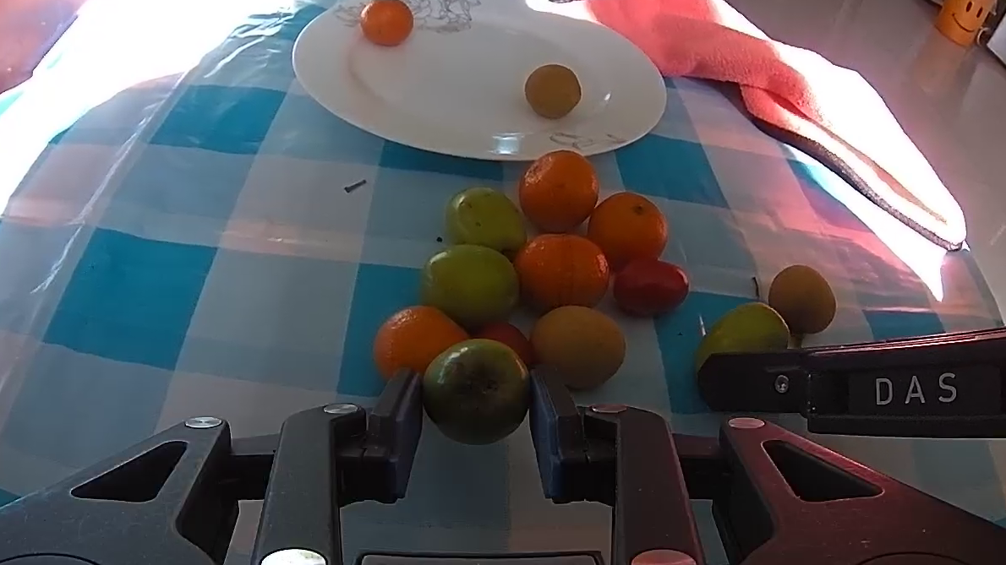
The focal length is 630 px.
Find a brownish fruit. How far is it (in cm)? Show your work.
Location: (552, 90)
Opposite edges: (524, 92), (581, 92)
Size in pixels = 581 - 524 = 57 px
Real size ~ 2.8 cm
Depth = focal length * real size / size in pixels = 630 * 2.8 / 57 = 30.9 cm
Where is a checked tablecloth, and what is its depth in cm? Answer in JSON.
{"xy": [159, 255], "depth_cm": 22.2}
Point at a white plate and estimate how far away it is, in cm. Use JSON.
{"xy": [446, 103], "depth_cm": 31.9}
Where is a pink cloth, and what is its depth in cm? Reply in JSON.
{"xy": [725, 61], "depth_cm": 36.0}
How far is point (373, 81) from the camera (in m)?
0.324
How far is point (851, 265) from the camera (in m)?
0.279
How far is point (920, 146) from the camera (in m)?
1.191
